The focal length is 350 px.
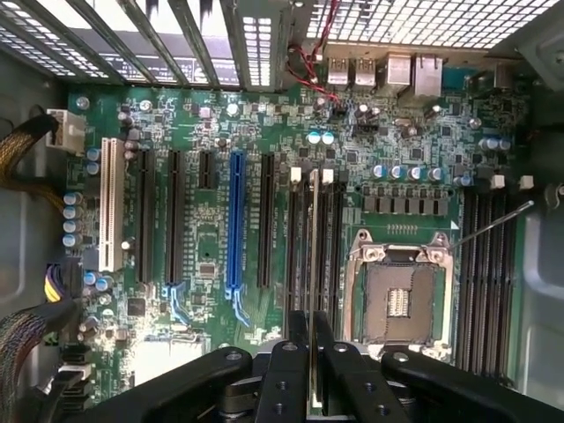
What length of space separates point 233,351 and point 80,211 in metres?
0.18

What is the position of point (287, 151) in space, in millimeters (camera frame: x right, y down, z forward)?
(4, -44, 239)

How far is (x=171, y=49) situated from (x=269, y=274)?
146mm

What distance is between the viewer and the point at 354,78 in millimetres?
224

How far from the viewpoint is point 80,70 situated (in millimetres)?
208

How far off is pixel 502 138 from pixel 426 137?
56mm

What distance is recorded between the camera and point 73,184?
23.3cm

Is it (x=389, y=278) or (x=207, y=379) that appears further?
(x=389, y=278)

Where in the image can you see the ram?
[314,239]

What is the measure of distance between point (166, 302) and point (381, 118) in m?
0.20

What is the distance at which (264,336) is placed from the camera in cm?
24.2

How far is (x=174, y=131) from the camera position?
0.23 meters

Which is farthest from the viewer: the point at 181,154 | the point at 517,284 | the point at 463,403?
the point at 517,284

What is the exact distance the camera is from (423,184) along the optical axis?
243mm

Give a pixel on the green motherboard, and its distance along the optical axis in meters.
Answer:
[202, 246], 0.239 meters

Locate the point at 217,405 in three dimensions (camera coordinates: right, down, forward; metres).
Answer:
(-0.018, 0.052, 0.094)

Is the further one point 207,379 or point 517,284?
point 517,284

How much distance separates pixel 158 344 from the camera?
0.23 meters

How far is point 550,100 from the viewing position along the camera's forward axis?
0.750 feet

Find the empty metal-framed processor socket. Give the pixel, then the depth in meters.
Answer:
(397, 299), 0.243 meters
